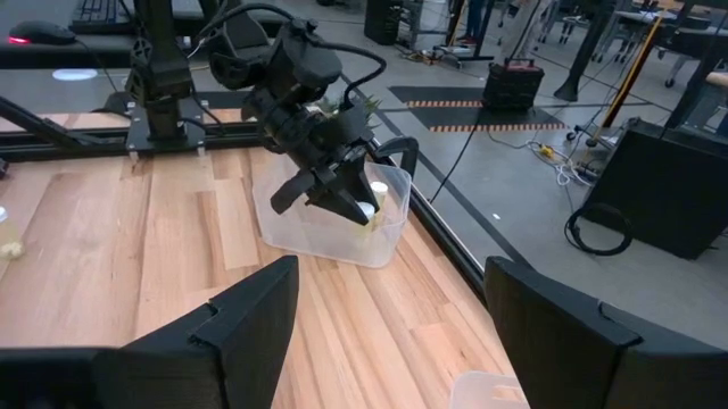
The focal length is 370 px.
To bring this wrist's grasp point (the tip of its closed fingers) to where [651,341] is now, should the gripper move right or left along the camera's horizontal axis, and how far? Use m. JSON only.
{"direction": "right", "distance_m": 0.036}

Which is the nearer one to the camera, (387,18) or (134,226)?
(134,226)

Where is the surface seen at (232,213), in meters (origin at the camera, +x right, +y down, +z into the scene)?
(-0.190, 0.011, 0.541)

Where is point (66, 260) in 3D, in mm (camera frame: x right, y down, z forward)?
(-351, 65, 434)

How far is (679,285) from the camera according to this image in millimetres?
1784

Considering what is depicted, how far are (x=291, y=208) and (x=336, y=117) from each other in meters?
0.19

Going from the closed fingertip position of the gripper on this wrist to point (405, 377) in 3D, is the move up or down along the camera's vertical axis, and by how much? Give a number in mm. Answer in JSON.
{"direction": "down", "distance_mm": 155}

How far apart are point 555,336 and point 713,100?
113.75 inches

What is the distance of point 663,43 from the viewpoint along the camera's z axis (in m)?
2.31

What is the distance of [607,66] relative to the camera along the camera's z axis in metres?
4.18

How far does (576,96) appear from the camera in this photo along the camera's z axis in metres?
3.74

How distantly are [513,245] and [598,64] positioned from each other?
362.2 cm

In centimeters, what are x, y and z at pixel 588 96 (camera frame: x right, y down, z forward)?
(245.0, -118.7, 394.4)

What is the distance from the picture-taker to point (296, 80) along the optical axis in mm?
391

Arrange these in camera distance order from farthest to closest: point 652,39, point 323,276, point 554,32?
1. point 554,32
2. point 652,39
3. point 323,276

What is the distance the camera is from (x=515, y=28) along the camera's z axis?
3.81 meters

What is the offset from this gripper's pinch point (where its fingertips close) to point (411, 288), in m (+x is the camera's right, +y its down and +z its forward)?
(0.052, 0.086, 0.359)

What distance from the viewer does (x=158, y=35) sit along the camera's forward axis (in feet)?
1.73

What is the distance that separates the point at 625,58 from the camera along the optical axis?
4.08m

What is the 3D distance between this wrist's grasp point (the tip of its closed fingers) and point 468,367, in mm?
334

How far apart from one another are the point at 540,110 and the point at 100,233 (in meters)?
3.82

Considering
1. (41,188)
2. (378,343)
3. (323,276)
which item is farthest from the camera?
(41,188)

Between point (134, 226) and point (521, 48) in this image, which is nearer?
point (134, 226)

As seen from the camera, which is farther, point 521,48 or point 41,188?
point 521,48

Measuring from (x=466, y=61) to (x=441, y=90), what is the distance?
1258mm

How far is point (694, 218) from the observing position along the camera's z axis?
6.127 feet

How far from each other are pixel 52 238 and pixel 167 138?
0.24 m
